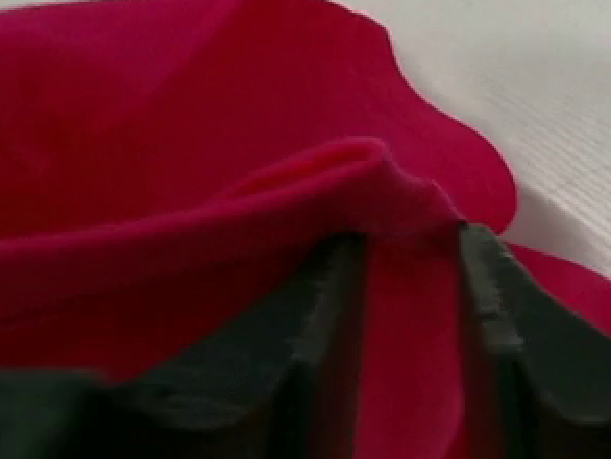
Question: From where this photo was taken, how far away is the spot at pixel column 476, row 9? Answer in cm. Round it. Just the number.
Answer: 36

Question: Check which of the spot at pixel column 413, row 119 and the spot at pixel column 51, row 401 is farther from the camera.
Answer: spot at pixel column 413, row 119

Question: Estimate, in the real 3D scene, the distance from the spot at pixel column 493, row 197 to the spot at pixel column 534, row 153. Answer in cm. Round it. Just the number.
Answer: 3

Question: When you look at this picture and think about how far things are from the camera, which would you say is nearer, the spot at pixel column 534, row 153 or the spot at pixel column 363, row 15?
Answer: spot at pixel column 534, row 153

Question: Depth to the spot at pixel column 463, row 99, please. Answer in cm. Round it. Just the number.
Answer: 36

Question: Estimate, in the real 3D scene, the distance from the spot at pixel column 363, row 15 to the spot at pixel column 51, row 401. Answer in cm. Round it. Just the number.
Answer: 37

